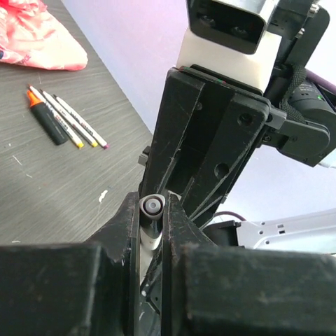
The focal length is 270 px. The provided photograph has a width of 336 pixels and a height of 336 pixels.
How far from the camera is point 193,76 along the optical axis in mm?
164

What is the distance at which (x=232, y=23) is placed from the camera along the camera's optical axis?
0.142 m

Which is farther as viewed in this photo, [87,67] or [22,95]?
[87,67]

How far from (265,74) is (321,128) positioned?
10.4 cm

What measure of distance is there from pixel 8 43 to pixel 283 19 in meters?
0.423

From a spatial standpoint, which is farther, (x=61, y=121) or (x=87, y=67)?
(x=87, y=67)

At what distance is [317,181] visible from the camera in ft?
2.237

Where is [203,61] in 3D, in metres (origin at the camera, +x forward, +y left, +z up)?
(0.168, -0.021, 0.065)

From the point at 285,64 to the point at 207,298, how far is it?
237mm

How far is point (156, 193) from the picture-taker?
0.172 meters

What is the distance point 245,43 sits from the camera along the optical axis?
0.151 meters

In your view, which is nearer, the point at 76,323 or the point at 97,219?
the point at 76,323

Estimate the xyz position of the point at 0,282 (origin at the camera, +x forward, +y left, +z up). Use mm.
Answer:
(31, 20, -14)

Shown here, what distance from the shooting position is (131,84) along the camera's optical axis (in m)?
0.721

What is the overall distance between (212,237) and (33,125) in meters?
0.337

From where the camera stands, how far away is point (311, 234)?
393 millimetres

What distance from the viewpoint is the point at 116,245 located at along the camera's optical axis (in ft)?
0.256
